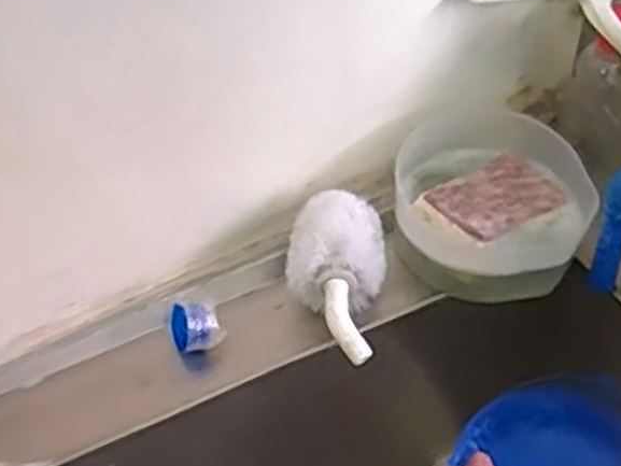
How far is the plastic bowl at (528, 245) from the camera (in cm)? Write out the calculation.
Opposite edges: (394, 205), (599, 205)
Physical span across the line of sight ~ 16.1 cm
Apparent span = 599 - 394 = 205 px
Focal length ~ 870 px
Distance = focal length * physical span / apparent span = 870 * 16.1 / 205 = 68.3 cm
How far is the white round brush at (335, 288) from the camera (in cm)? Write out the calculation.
Opposite edges: (367, 201), (343, 353)
Physical span across the line of sight ~ 10.9 cm
Apparent span = sqrt((367 - 343)**2 + (353 - 201)**2) = 154 px
Distance = focal length * physical span / apparent span = 870 * 10.9 / 154 = 61.6 cm
